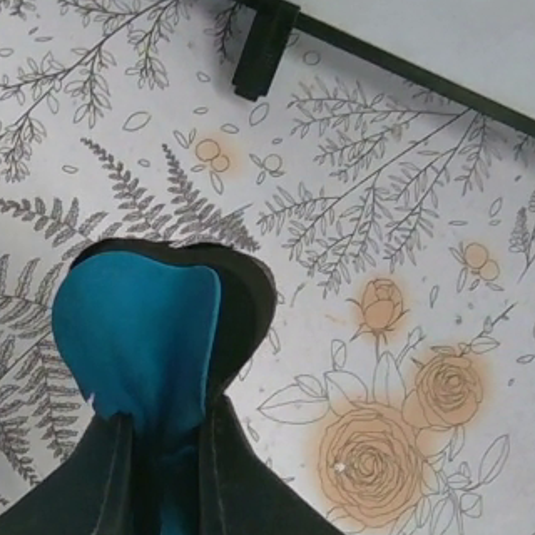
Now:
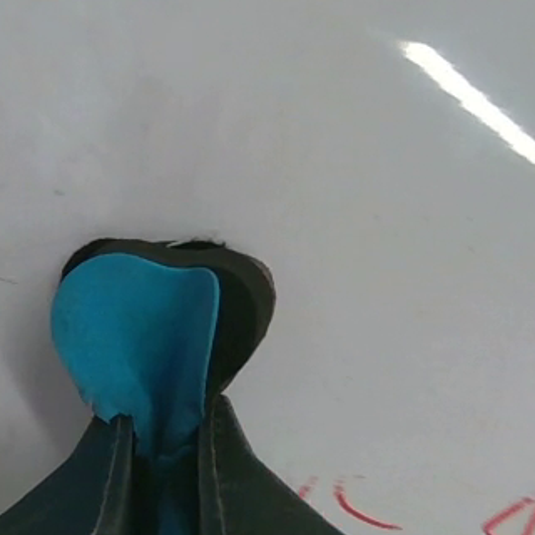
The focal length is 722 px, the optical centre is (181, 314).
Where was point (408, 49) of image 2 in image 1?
out of view
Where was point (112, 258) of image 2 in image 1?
moved
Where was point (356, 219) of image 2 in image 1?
out of view
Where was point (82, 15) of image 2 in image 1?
out of view
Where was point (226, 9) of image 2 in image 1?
out of view
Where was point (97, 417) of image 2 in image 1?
on the gripper
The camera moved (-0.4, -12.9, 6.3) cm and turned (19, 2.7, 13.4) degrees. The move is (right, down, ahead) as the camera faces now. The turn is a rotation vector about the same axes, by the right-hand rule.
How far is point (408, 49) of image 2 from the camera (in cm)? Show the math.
Match in image 1: out of view, so can't triangulate
Depth ≈ 12.9 cm
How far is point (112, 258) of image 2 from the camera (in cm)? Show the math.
Match in image 1: it moved, so can't triangulate
Depth ≈ 11.9 cm
